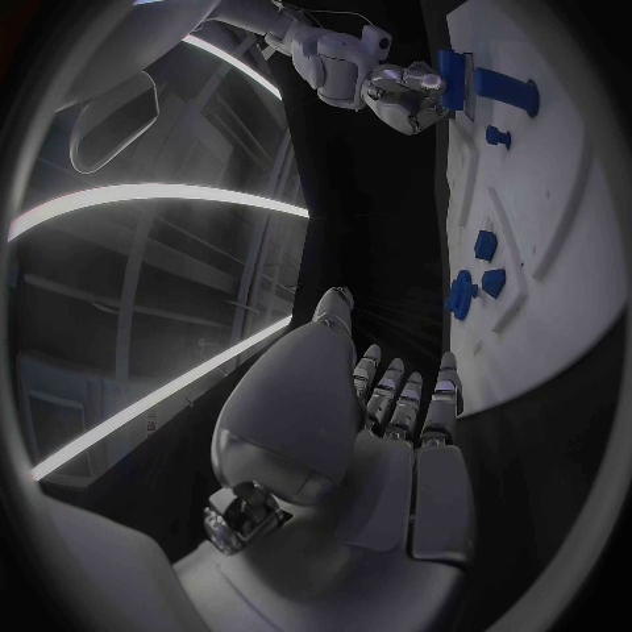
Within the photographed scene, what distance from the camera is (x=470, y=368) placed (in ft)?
0.534

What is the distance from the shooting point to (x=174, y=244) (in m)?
1.620

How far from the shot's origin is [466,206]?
0.610 feet

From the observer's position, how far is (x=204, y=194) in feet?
3.906

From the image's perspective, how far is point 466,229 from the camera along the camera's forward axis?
201mm

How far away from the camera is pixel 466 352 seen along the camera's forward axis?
0.181m

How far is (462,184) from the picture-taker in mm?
177

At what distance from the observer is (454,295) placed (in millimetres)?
208
